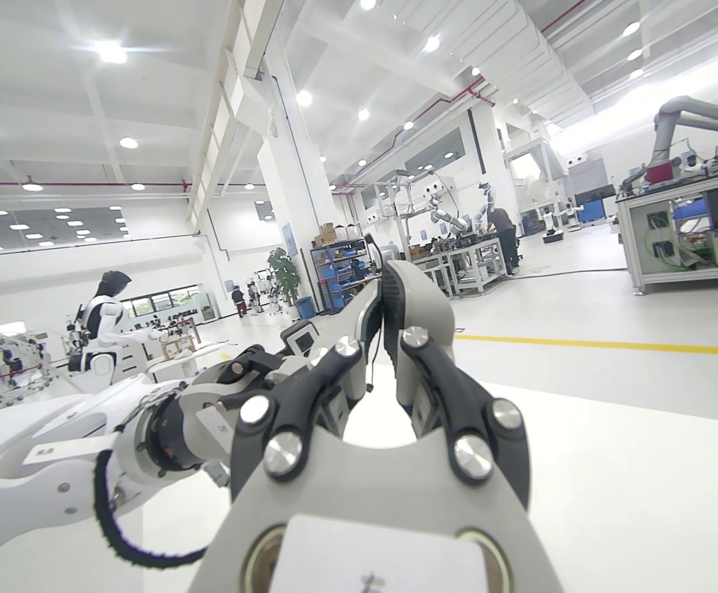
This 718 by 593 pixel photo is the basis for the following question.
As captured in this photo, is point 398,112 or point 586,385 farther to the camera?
point 398,112

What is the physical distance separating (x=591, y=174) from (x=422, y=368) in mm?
8421

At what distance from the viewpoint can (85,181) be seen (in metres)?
5.775

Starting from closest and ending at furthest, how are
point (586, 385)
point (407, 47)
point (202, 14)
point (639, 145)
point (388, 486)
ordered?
point (388, 486), point (586, 385), point (202, 14), point (407, 47), point (639, 145)

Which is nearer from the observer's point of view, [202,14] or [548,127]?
[202,14]

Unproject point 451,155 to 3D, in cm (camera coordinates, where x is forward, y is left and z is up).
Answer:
(699.0, -198.3, 341.3)

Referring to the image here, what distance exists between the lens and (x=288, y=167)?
174.23 inches

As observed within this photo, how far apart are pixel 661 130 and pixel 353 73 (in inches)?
190.77

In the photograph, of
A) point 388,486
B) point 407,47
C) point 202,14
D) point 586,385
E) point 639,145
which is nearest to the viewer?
point 388,486

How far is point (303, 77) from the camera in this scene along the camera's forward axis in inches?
185.70

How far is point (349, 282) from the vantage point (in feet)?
16.050

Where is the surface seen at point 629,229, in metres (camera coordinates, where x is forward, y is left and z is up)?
(2.366, -2.352, 0.455)

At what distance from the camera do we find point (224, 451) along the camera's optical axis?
212 millimetres

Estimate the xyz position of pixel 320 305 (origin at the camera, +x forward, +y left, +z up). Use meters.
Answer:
(4.771, 1.152, -0.534)

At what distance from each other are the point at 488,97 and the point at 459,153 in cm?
132.0

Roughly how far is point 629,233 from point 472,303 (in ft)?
5.959

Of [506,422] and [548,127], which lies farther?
[548,127]

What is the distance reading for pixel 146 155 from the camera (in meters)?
5.806

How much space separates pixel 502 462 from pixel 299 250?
4.801 metres

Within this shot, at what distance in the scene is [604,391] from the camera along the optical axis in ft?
4.547

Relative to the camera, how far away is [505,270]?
4.485 meters

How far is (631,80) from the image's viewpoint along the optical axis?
5.523 metres

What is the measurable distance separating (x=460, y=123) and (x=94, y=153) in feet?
27.390
